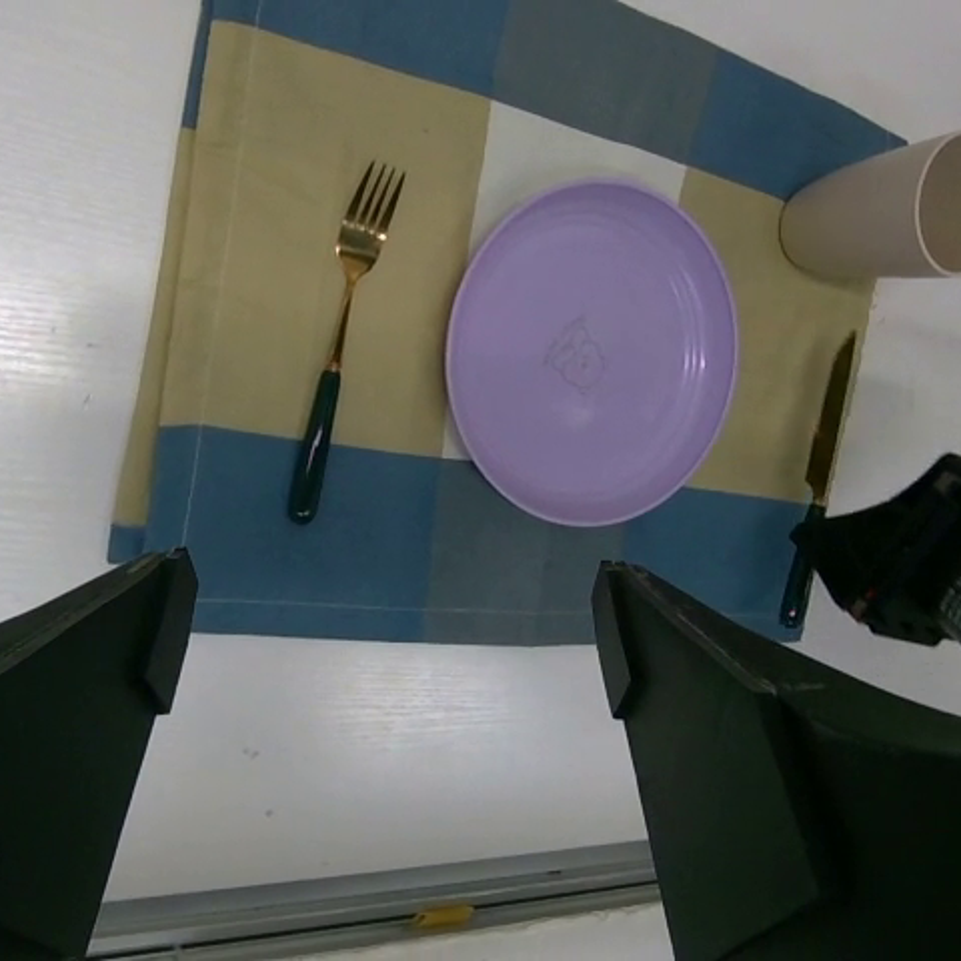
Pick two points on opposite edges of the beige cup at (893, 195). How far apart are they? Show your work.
Real size ≈ 6.9 cm
Edge pixels: (893, 151), (893, 275)
Apparent size = 275 − 151 = 124 px
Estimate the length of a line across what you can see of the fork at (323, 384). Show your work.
Real size ≈ 19.2 cm
Edge pixels: (289, 516), (382, 164)
Apparent size = √((382 − 289)² + (516 − 164)²) = 364 px
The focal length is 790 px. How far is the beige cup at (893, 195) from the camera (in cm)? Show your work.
Depth = focal length × real size / apparent size = 790 × 6.9 / 124 = 44.0 cm
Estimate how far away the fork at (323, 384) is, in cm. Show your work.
Depth = focal length × real size / apparent size = 790 × 19.2 / 364 = 41.7 cm
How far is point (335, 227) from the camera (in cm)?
40.9
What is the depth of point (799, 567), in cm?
56.7
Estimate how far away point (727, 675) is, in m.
0.091
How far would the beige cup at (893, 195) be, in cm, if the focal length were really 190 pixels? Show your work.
Depth = focal length × real size / apparent size = 190 × 6.9 / 124 = 10.6 cm
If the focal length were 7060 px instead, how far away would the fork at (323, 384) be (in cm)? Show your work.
Depth = focal length × real size / apparent size = 7060 × 19.2 / 364 = 372.4 cm
